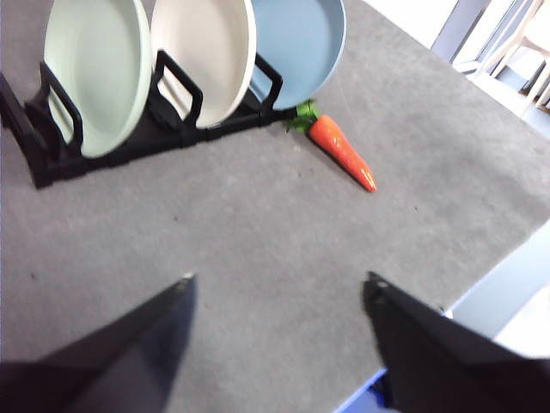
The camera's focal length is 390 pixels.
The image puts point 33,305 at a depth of 34.4 cm.
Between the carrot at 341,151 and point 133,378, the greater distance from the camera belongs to the carrot at 341,151.
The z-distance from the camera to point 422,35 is 169.6 cm.
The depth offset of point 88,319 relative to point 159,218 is -9.1 cm.
